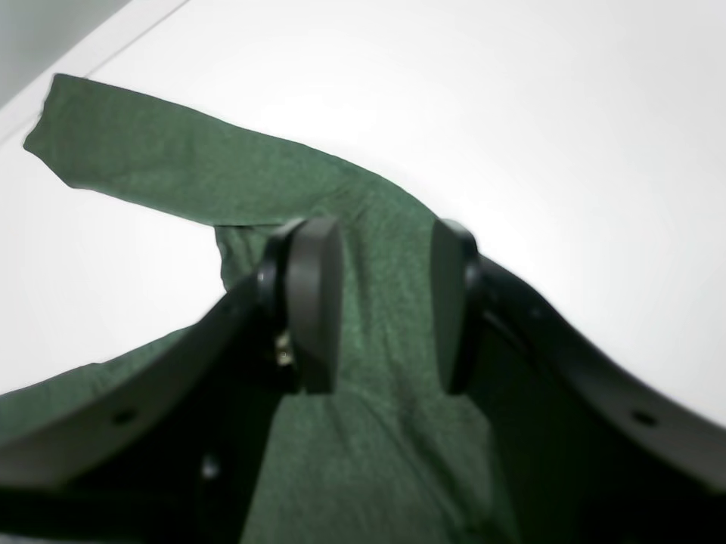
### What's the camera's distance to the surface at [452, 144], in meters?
0.263 meters

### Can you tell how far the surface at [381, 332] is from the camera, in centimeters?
25.5 centimeters

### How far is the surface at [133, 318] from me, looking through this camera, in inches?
14.4 inches

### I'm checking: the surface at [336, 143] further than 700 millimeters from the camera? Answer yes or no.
No

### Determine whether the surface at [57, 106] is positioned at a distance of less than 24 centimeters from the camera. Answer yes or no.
No

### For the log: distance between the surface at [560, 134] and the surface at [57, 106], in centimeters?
55.7 centimeters

